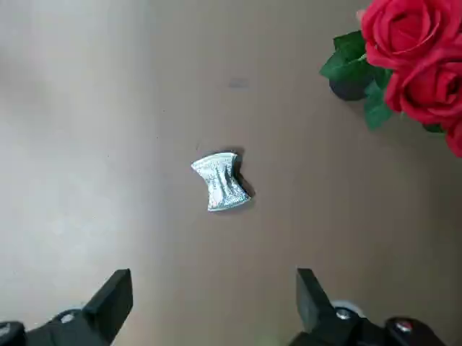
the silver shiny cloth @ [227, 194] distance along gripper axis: 42.3 centimetres
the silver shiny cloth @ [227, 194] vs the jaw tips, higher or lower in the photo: higher
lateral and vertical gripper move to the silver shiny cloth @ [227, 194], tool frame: 0.3 centimetres to the left, 3.8 centimetres down
